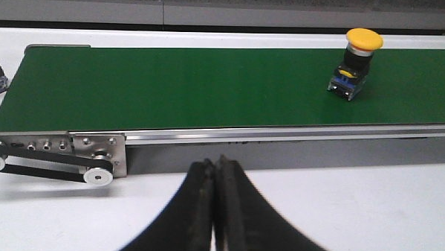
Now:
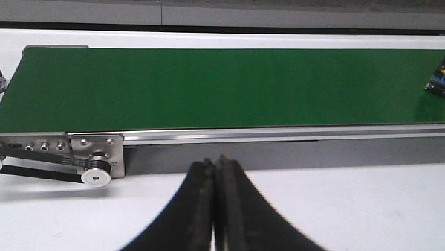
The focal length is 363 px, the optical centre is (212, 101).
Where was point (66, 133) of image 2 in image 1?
[68, 132]
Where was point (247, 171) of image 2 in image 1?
[247, 171]
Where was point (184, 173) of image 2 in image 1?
[184, 173]
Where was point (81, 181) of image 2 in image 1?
[83, 180]
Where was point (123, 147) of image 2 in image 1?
[125, 146]
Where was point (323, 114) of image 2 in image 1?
[326, 114]
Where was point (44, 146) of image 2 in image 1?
[47, 145]
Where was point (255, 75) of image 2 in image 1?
[258, 75]
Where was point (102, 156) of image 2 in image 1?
[105, 156]
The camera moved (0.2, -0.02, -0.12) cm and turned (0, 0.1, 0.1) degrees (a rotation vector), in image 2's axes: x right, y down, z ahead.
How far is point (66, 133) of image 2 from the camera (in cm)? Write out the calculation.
Same point in image 1: (68, 132)
Lens distortion: small
Without the rotation = (68, 132) rotated by (0, -0.1, -0.1) degrees = (67, 132)
Shift in x = 67 − 66 = 1 px, too small to triangulate
Estimated depth ≈ 35.6 cm
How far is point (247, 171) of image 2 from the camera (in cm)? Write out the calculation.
Same point in image 1: (247, 171)
Lens distortion: small
Without the rotation = (247, 171) rotated by (0, -0.1, -0.1) degrees = (246, 171)
Shift in x = 246 − 247 = -1 px, too small to triangulate
Estimated depth ≈ 42.8 cm
